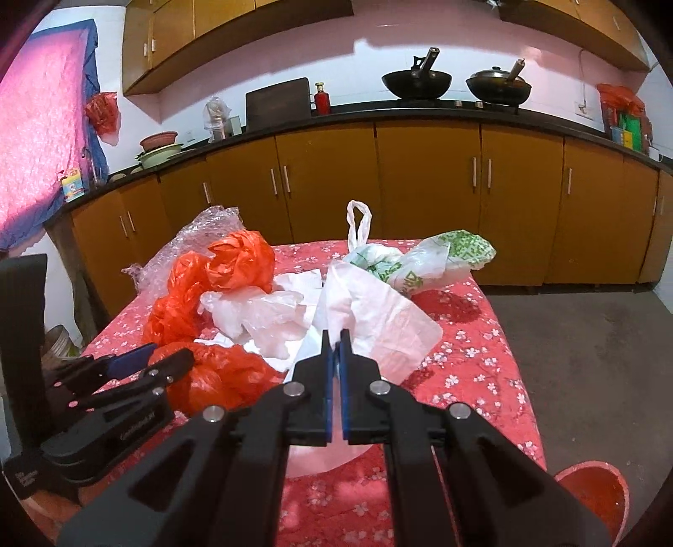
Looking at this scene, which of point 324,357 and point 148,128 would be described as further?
point 148,128

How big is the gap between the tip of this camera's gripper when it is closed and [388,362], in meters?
0.04

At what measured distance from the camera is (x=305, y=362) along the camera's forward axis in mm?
94

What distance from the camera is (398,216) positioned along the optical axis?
0.93m

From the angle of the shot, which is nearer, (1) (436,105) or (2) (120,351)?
(2) (120,351)

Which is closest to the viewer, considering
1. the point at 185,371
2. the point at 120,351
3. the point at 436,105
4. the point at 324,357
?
the point at 324,357

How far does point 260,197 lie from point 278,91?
780 millimetres

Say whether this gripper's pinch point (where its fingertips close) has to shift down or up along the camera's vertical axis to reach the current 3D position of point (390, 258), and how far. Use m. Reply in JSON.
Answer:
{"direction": "up", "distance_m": 0.053}

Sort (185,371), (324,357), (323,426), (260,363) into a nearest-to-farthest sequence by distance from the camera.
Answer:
(323,426) < (324,357) < (185,371) < (260,363)

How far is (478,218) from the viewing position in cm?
85.1

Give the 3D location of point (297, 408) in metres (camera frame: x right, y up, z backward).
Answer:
(-0.012, -0.042, -0.072)

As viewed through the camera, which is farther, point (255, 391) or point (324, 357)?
point (255, 391)

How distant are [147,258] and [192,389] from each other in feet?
4.30

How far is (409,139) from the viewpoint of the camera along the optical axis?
2.560ft

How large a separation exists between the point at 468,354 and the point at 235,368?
0.630 feet

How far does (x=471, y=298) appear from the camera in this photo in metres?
0.27

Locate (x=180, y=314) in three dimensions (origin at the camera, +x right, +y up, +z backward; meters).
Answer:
(-0.165, -0.043, -0.239)

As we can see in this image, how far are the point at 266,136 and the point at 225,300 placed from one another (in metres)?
0.88

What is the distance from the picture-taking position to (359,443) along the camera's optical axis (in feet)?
0.21

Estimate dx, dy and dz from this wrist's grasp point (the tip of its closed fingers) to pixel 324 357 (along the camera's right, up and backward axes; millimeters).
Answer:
(-5, 4, 32)

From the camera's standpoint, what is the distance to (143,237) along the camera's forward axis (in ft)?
3.46

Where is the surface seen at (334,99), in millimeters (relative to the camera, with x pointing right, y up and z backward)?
(-6, 988, -1217)

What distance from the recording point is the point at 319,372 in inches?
3.49

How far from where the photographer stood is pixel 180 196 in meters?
1.12

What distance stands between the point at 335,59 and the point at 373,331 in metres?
1.56

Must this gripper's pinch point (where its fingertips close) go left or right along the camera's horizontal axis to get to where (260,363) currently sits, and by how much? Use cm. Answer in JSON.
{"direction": "left", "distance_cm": 5.6}

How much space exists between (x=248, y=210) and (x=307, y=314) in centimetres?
94.7
